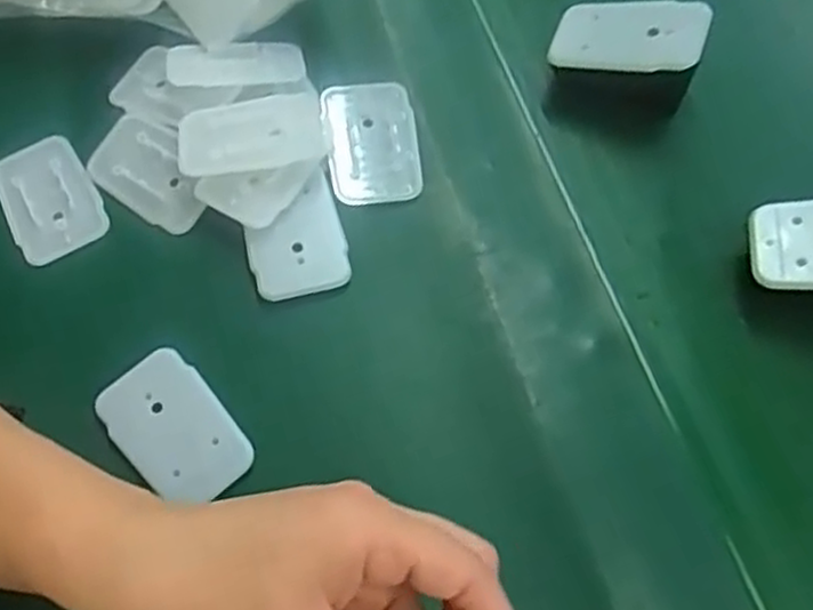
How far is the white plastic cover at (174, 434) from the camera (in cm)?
36.0
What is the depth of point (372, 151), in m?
0.409
